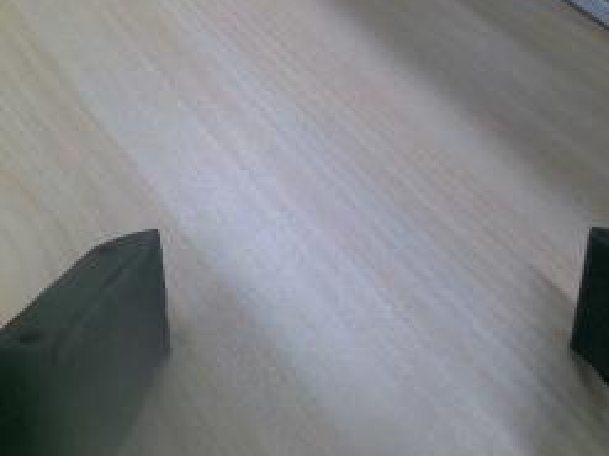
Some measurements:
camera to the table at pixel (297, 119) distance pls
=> ~128 millimeters
